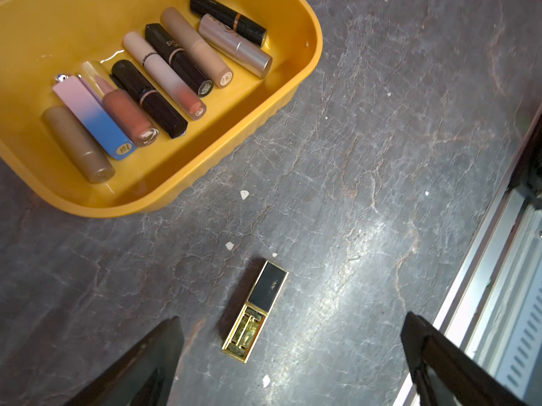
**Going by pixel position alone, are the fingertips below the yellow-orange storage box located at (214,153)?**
Yes

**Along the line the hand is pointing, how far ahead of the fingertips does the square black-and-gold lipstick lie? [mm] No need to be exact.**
73 millimeters

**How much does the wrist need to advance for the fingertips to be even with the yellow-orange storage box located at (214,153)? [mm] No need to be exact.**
101 millimeters

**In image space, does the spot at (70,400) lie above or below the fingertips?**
Below

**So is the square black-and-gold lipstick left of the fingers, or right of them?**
Left

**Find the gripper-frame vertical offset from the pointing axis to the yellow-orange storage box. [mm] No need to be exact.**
Up 39 millimeters

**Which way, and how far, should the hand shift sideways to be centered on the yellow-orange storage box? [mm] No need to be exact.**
Left 56 millimeters

